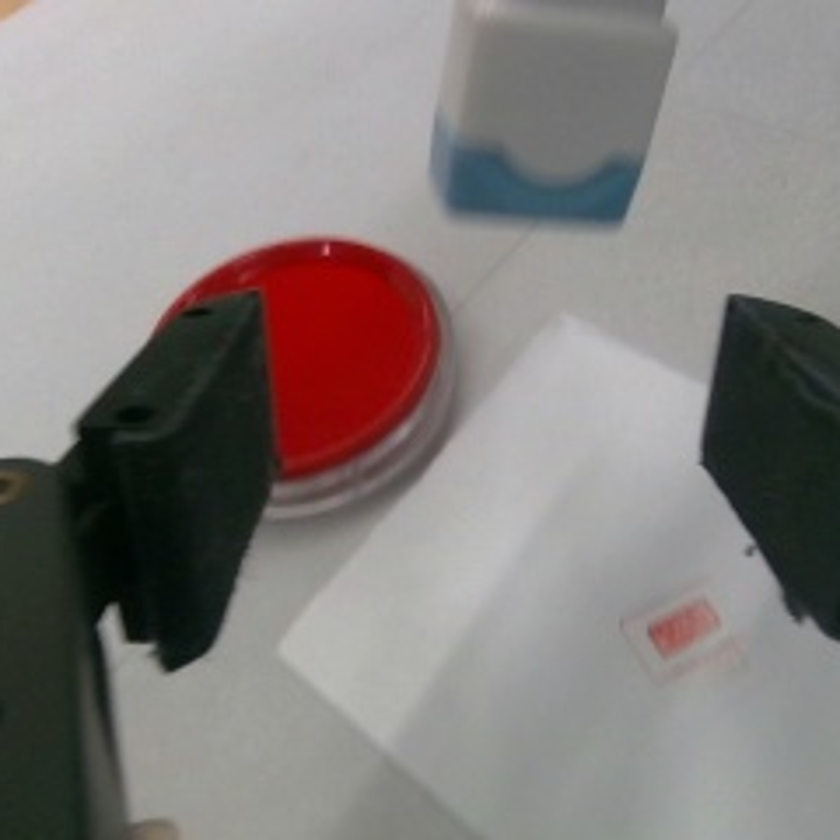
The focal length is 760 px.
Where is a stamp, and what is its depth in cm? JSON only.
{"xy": [558, 92], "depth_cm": 8.9}
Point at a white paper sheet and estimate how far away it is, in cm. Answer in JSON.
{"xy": [540, 565], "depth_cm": 16.1}
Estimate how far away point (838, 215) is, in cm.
20.9
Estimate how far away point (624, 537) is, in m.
0.16
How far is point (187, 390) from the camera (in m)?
0.08
